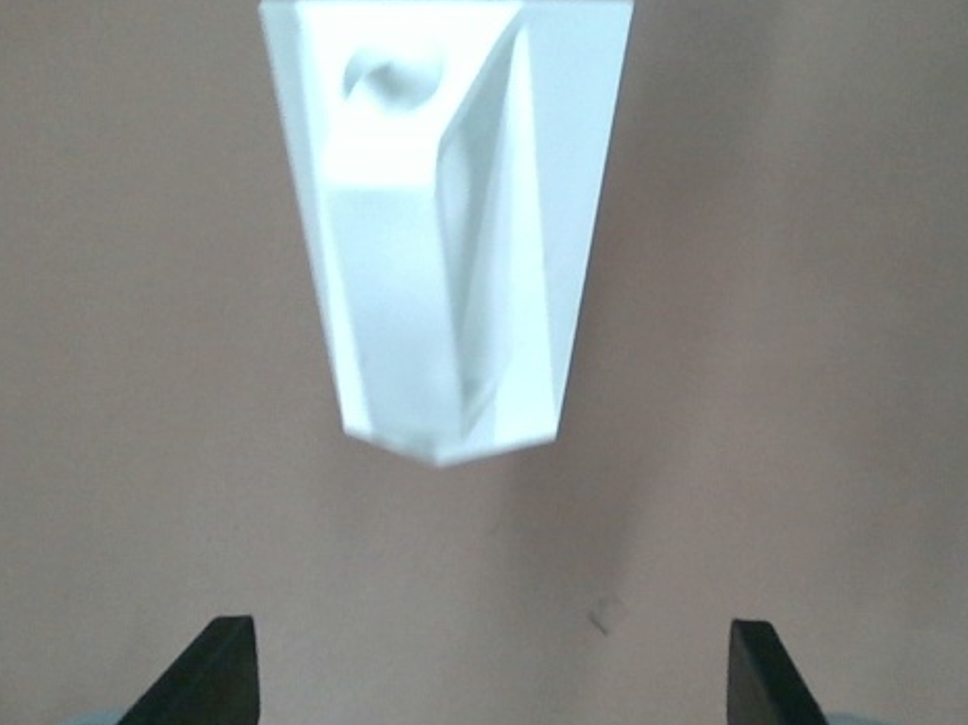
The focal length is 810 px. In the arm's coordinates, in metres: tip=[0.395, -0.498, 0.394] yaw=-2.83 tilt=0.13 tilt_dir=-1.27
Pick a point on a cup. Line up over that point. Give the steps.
Cup: pixel (443, 221)
Going straight down, the gripper lands at: (530, 475)
Offset right in the picture ≈ -0.015 m
Offset up in the picture ≈ 0.106 m
Picture right, in the arm's axes = (cos(yaw), sin(yaw)) = (cos(-2.83), sin(-2.83)) = (-0.952, -0.307)
Picture up, in the arm's axes = (-sin(yaw), cos(yaw)) = (0.307, -0.952)
Move = offset right × picture right + offset up × picture up = -0.015 × (-0.952, -0.307) + 0.106 × (0.307, -0.952) = (0.047, -0.096) m
Target = tip + move = (0.395, -0.498) + (0.047, -0.096) = (0.442, -0.594) m
Distance to move = √(0.047² + (-0.096)²) = 0.107 m
Lined up before moving (within 0.02 m)? 0.107 ≥ 0.02, so no
